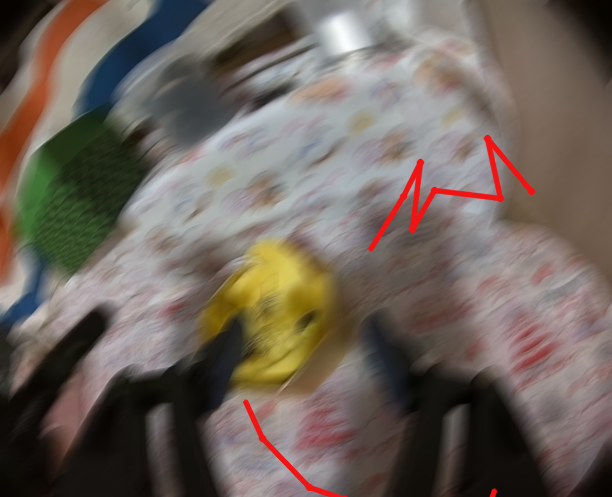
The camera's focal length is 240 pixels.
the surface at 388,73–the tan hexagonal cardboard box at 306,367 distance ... 228 millimeters.
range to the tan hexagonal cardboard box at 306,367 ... 135 millimeters.
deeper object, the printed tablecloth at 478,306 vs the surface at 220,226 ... The surface at 220,226.
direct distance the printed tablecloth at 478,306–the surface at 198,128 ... 288 millimeters.
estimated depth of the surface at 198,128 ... 178 millimeters.
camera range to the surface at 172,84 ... 138 millimeters.
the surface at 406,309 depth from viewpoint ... 166 millimeters.
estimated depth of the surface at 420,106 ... 148 millimeters.
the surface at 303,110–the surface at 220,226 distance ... 142 millimeters.
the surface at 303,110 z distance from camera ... 161 millimeters.
